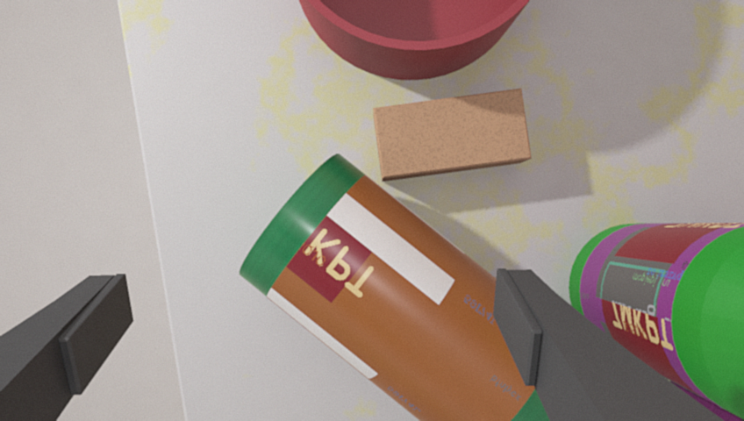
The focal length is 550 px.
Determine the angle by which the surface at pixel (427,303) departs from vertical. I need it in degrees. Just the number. 75
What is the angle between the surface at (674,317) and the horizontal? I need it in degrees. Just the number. 89
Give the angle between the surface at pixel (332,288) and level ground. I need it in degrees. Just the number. 17
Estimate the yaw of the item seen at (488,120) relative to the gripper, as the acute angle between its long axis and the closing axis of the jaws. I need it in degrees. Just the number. 7
